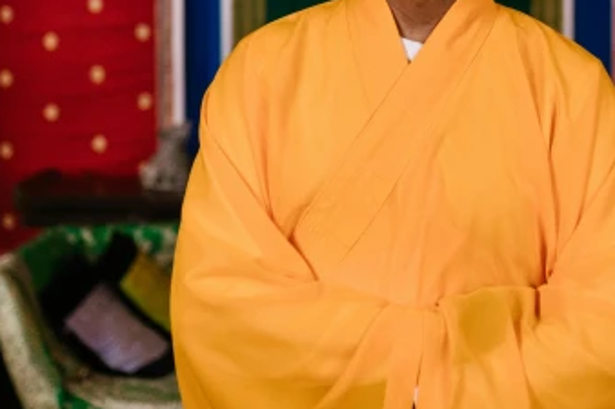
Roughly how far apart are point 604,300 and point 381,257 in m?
0.33

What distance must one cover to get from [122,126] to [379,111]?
3.46 meters

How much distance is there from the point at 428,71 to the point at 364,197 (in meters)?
0.21

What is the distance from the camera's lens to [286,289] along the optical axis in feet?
6.18

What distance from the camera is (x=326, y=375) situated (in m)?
1.84

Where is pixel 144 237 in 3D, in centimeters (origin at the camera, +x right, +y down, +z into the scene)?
(-57, 11, 471)

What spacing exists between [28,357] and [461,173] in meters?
2.41

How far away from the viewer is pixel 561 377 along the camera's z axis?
6.03ft

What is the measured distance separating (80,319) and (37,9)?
4.73 feet

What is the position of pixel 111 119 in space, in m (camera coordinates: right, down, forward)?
(-0.76, -0.34, 5.27)

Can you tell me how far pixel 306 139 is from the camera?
1950mm

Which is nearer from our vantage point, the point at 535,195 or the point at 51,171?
the point at 535,195

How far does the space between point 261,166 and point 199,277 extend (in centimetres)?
19

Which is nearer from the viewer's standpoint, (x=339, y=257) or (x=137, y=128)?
(x=339, y=257)

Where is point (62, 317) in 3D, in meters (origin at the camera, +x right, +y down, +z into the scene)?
(-0.80, 0.37, 4.46)

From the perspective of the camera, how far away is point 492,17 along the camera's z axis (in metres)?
2.00

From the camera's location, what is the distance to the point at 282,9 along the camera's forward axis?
5.14 metres

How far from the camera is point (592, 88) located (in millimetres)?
1989

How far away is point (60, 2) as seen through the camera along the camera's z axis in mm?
5223

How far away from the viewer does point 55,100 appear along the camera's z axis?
5.29 meters
